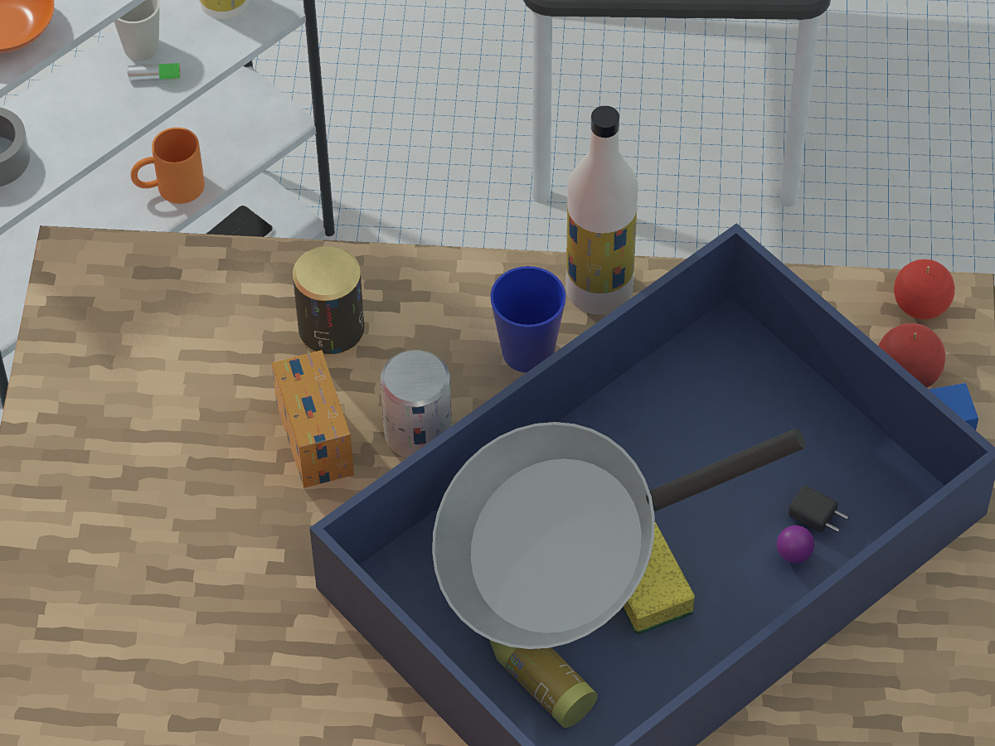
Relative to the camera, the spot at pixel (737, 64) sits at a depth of four hundred seventy-five centimetres.
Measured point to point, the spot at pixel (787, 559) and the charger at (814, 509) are seven centimetres apart.
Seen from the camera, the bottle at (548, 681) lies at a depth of three hundred three centimetres.
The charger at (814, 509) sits three hundred eighteen centimetres from the camera.
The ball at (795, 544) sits three hundred thirteen centimetres from the camera.
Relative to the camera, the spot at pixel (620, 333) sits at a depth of three hundred twenty-three centimetres.
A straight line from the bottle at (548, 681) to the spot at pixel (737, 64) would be one hundred ninety-three centimetres long.
